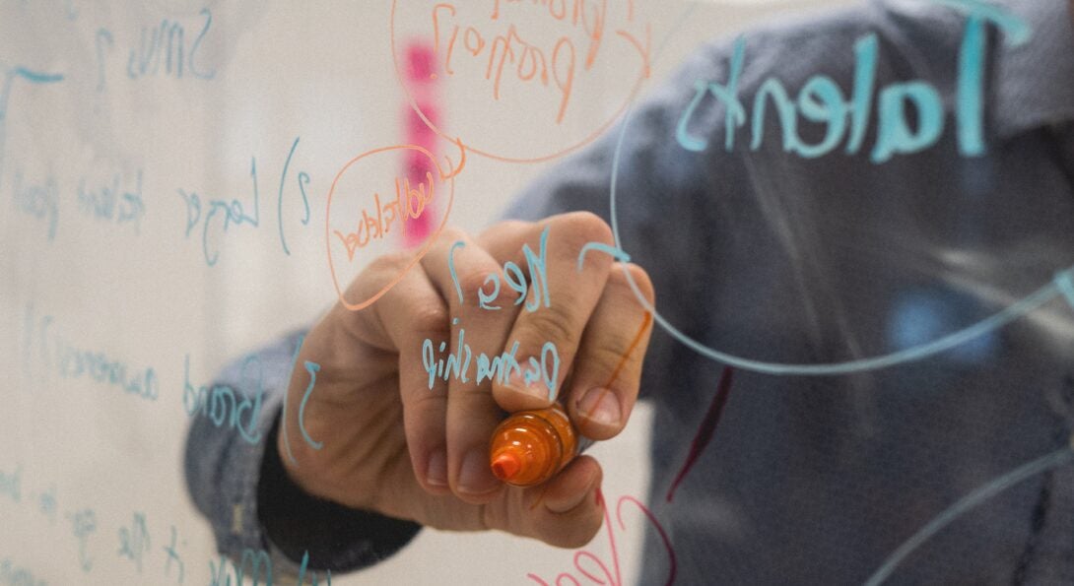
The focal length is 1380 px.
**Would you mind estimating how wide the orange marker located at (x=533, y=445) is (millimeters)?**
19 mm.

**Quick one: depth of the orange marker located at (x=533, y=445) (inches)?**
14.2 in.

